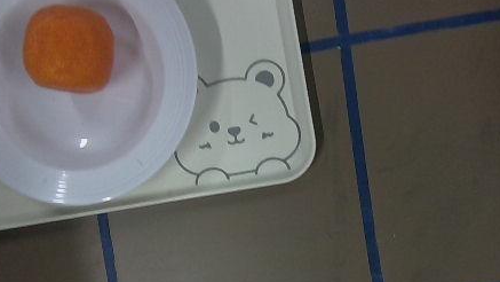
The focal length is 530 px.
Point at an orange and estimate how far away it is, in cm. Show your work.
Location: (69, 40)
Endpoints: (63, 89), (75, 6)
Apparent size = √((75 - 63)² + (89 - 6)²) = 84 px
Actual size ≈ 6.9 cm
Depth = focal length · actual size / apparent size = 530 · 6.9 / 84 = 43.5 cm
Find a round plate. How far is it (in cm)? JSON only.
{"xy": [71, 149], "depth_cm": 49.1}
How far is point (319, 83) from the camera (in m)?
0.469
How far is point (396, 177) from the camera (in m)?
0.469
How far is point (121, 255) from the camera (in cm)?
49.4
